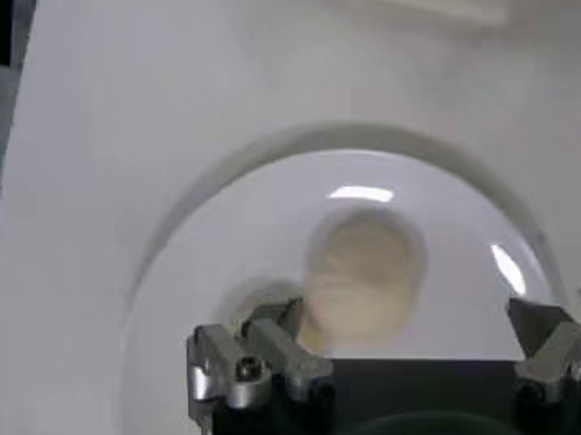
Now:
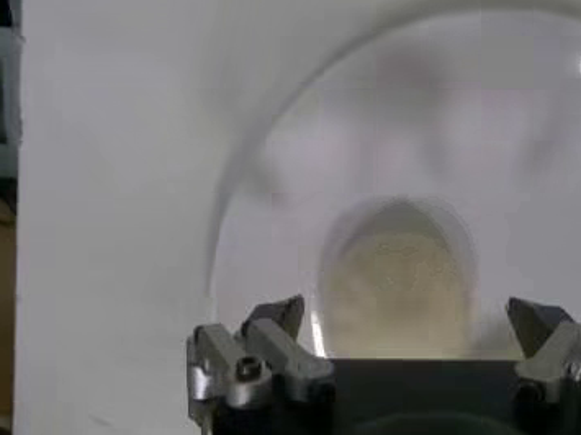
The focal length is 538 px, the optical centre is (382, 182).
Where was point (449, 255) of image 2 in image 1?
[316, 329]
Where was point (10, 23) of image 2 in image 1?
[9, 63]
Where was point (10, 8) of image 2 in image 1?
[11, 50]
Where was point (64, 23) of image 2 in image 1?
[44, 116]
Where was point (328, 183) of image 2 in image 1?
[227, 263]
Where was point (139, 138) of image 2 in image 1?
[88, 210]
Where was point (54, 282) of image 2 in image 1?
[2, 315]
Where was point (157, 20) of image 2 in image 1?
[116, 122]
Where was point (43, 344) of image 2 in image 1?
out of view
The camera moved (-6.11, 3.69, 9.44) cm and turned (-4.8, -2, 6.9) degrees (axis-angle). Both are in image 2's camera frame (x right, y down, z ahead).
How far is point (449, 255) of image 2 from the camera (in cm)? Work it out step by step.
Match in image 1: (316, 329)
Lens distortion: small
Corrected for the turn = (316, 329) rotated by (4.8, 2, -6.9) degrees = (351, 287)
Shift in x = 351 - 449 = -98 px
Pixels from centre = 351 - 382 = -31 px
Depth = (focal length × move right - pixels from centre × move ahead) / shift = (538 × (-6.11) - (-31) × 9.44) / (-98) = (-3287.18 - (-292.64)) / (-98) = -2994.54 / (-98) = 30.6 cm
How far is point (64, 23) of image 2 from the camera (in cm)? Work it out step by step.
Match in image 1: (44, 116)
Lens distortion: small
Corrected for the turn = (44, 116) rotated by (4.8, 2, -6.9) degrees = (58, 112)
Shift in y = 112 - 23 = 89 px
Pixels from centre = 112 - 182 = -70 px
Depth = (focal length × move down - pixels from centre × move ahead) / shift = (538 × 3.69 - (-70) × 9.44) / 89 = (1985.22 - (-660.8)) / 89 = 2646.02 / 89 = 29.7 cm
